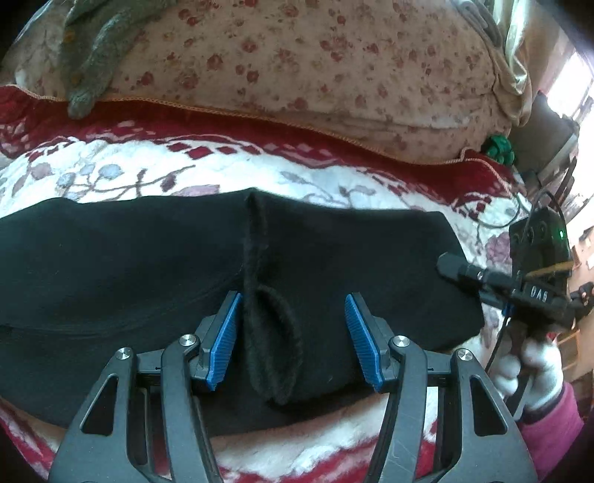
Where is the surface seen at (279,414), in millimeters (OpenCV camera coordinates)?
(-7, 86, 91)

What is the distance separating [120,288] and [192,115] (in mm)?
293

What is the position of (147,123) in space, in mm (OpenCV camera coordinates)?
(-203, -165, 237)

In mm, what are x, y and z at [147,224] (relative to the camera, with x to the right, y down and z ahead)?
(-88, -11, 117)

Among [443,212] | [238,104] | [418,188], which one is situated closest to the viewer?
[238,104]

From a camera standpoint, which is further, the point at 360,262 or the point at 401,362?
the point at 360,262

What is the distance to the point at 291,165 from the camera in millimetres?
261

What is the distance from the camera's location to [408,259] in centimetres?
15.5

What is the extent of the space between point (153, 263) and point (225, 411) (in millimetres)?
84

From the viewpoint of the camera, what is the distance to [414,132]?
40.3 cm

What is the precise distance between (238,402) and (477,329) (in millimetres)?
196

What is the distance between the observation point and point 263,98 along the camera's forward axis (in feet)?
1.017

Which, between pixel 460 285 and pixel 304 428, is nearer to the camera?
pixel 304 428

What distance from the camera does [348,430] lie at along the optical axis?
0.112 meters

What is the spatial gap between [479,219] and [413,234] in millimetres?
383

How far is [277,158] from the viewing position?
0.862 ft

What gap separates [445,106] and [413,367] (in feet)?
2.020

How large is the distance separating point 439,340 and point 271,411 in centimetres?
12.1

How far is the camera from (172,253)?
11.4cm

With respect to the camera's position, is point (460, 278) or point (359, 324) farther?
point (460, 278)

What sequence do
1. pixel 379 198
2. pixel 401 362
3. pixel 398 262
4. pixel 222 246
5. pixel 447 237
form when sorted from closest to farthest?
pixel 401 362
pixel 222 246
pixel 398 262
pixel 447 237
pixel 379 198

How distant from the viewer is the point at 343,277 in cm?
13.6

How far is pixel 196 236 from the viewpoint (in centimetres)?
12.5
